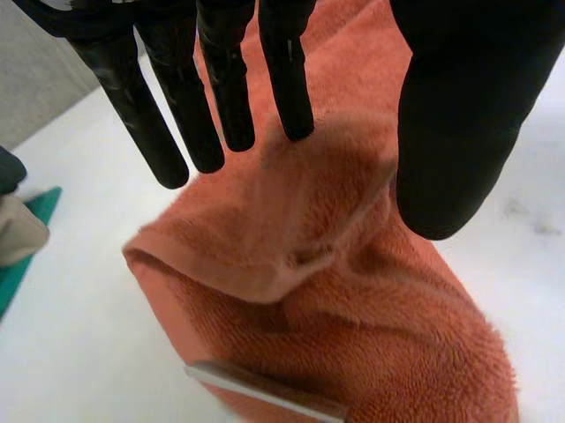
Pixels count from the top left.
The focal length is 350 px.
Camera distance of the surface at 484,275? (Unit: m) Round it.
Around 0.16m.
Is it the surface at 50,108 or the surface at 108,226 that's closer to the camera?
The surface at 108,226.
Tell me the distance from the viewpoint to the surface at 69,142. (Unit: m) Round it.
Around 0.46m.
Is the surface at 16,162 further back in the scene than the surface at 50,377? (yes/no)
Yes.
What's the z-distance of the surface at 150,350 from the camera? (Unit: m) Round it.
Around 0.18m.
